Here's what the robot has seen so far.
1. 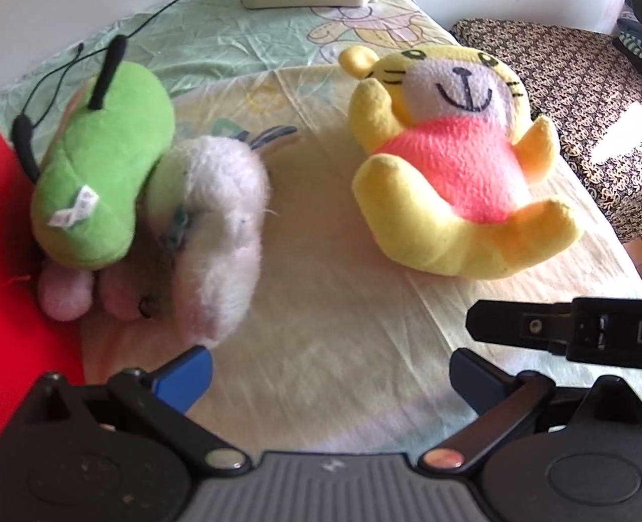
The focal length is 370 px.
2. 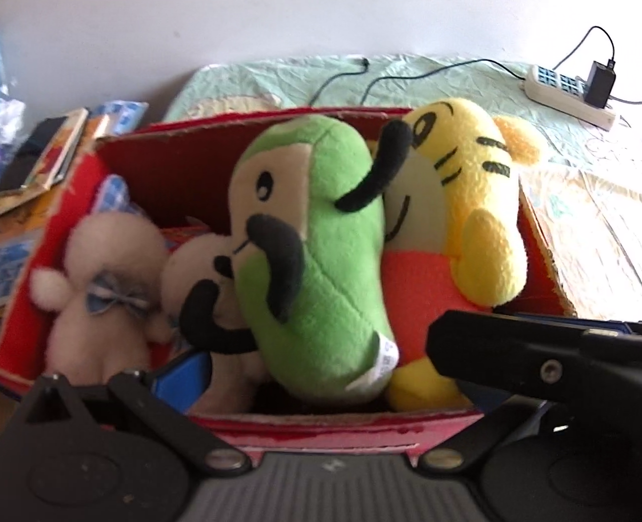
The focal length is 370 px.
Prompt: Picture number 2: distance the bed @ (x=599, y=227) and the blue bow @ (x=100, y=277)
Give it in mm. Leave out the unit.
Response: 457

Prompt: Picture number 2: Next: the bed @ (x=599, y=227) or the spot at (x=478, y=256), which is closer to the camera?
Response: spot at (x=478, y=256)

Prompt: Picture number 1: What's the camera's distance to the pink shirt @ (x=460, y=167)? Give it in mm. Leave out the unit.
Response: 176

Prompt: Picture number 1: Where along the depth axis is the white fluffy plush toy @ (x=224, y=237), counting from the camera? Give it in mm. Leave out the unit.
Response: 164

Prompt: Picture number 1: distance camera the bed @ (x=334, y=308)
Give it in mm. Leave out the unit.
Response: 218

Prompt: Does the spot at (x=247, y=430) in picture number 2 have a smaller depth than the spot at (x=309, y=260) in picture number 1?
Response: Yep.

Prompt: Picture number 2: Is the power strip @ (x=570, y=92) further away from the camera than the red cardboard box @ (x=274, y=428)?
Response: Yep.

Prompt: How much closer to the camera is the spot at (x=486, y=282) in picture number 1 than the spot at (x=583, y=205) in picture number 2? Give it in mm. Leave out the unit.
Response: 125

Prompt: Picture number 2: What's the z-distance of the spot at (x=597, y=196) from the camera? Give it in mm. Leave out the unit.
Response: 353

